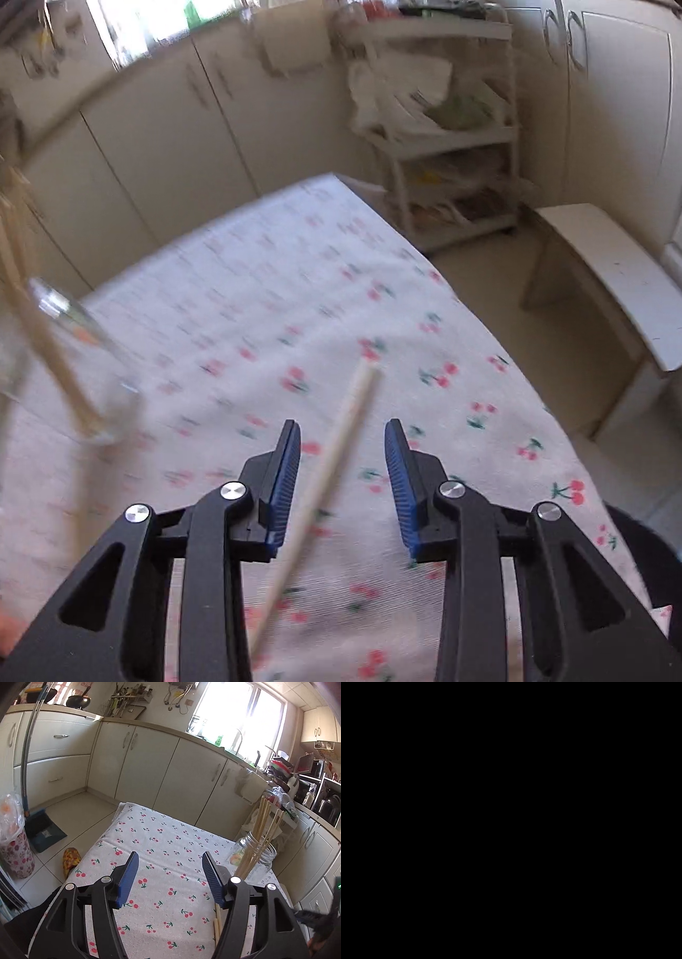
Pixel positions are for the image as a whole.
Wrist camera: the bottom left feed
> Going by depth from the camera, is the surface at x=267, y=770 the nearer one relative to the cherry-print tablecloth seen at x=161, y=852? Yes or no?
No.
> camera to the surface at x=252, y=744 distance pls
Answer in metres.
1.169 m.
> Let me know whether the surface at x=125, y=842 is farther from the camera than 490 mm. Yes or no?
No.
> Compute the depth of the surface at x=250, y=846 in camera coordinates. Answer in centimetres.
17.3 cm.
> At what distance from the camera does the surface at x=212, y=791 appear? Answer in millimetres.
919 mm.
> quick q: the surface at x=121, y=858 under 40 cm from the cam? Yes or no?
Yes.
